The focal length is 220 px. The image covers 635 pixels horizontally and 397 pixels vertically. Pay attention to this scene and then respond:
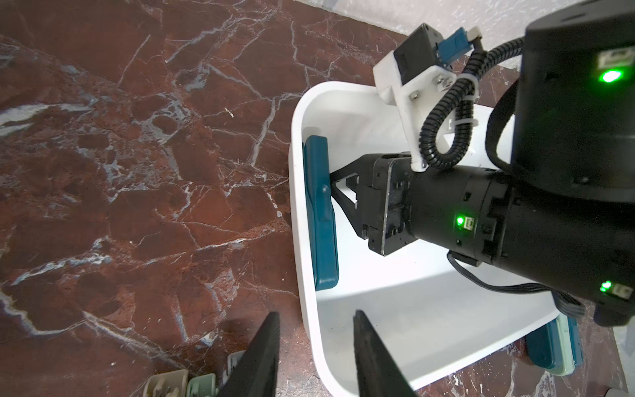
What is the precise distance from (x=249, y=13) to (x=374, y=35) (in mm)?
182

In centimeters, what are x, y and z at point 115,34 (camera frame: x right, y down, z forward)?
(-18.6, -14.1, 20.5)

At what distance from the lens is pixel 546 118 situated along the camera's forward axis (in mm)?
87

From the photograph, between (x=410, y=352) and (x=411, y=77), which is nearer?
(x=411, y=77)

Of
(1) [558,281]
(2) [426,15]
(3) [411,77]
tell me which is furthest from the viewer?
(2) [426,15]

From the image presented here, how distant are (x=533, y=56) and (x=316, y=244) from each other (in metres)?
0.174

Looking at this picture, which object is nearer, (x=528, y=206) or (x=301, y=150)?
(x=528, y=206)

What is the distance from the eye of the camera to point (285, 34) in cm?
27.3

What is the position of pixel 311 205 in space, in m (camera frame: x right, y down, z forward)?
(-0.004, 0.008, 0.215)

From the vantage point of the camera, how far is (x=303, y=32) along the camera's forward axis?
0.933 ft

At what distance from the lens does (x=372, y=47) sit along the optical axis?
32.5 centimetres

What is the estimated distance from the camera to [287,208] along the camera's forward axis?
0.782 ft

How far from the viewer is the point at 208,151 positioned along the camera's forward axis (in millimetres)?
218

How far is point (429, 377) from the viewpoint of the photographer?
0.607 feet

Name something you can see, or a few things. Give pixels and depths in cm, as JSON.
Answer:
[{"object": "storage box", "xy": [298, 205], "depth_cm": 16.7}]

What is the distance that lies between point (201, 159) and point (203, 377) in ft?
0.582

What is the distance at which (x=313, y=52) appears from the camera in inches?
11.21

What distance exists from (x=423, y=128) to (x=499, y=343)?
22.9 cm
